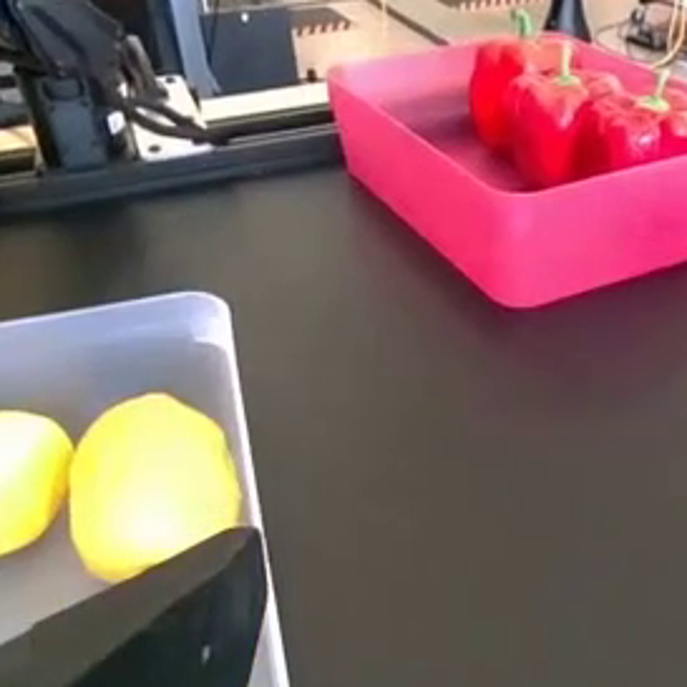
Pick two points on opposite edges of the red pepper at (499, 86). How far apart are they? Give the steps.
Real size ≈ 6.7 cm
Edges: (476, 124), (532, 34)
Size in pixels = √((532 − 476)² + (124 − 34)²) = 106 px
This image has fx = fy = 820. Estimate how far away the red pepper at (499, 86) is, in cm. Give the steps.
Depth = focal length × real size / size in pixels = 820 × 6.7 / 106 = 51.8 cm
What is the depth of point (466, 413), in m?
0.36
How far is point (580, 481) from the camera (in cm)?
32.9
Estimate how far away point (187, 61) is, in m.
1.80
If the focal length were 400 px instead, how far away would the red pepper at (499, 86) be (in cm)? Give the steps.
Depth = focal length × real size / size in pixels = 400 × 6.7 / 106 = 25.3 cm
